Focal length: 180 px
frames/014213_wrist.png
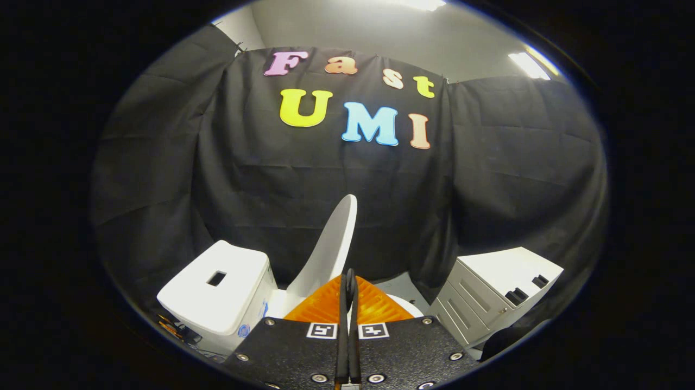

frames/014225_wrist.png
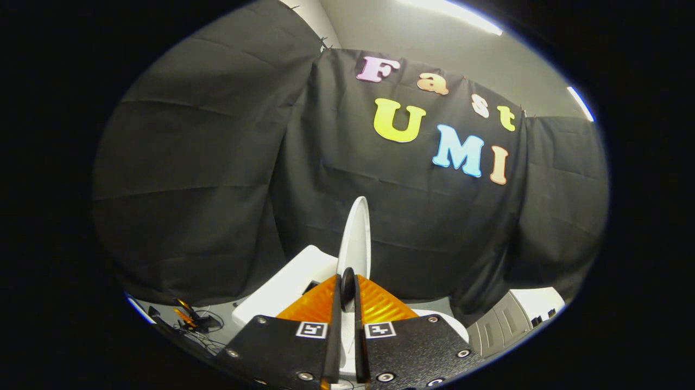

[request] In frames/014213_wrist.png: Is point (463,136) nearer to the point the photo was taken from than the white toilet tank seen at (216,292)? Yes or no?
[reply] No.
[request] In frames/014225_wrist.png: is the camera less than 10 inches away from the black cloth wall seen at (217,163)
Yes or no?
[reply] No.
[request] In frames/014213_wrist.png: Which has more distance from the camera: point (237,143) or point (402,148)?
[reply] Farther: point (402,148)
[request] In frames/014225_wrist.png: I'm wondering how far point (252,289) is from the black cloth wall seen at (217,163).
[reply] Around 35.8 inches.
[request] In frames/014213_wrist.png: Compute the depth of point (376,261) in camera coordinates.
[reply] 47.4 inches, roughly.
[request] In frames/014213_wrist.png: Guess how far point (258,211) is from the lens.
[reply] 36.7 inches, roughly.
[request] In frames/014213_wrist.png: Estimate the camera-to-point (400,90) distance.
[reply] 42.3 inches from the camera.
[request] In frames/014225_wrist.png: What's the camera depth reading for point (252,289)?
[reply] It's roughly 35.4 inches from the lens.
